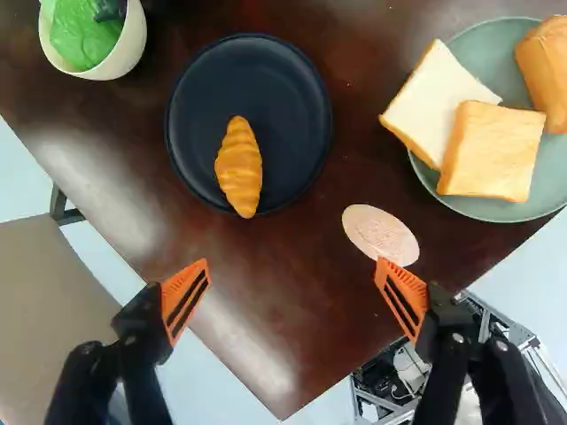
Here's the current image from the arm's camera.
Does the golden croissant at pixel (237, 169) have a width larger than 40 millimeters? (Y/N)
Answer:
Y.
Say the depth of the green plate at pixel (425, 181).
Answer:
286 millimeters.
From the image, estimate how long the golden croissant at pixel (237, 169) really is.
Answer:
140 millimeters.
